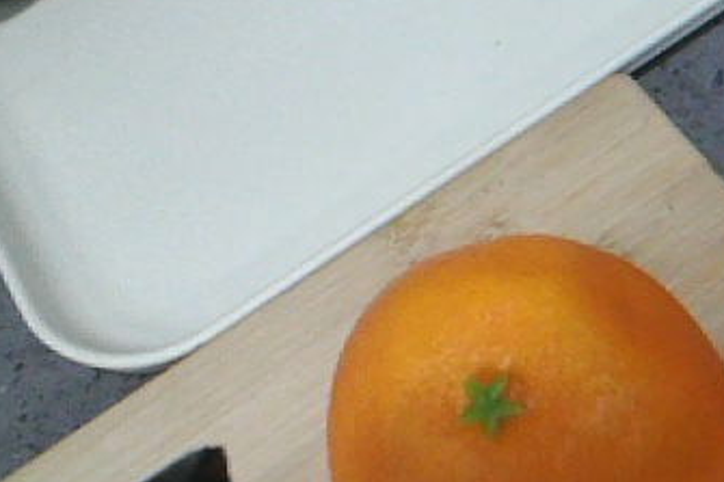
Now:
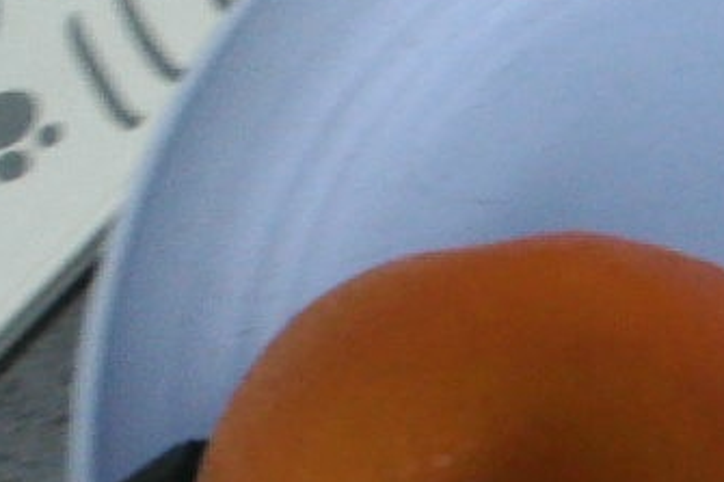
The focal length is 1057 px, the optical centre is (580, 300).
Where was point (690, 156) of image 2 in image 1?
out of view
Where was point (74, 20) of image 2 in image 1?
out of view
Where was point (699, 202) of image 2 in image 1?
out of view
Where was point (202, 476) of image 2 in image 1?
on the gripper
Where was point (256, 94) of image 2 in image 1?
out of view
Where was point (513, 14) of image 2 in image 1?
out of view
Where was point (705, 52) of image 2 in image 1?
out of view
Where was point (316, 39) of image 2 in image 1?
out of view
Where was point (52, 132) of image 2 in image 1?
out of view
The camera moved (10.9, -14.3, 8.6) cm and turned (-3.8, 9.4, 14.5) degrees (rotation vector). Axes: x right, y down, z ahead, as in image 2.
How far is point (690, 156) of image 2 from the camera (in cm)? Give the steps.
In image 1: out of view, so can't triangulate
Estimated depth: about 19.7 cm
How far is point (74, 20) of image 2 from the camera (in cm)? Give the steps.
In image 1: out of view, so can't triangulate
Estimated depth: about 21.1 cm
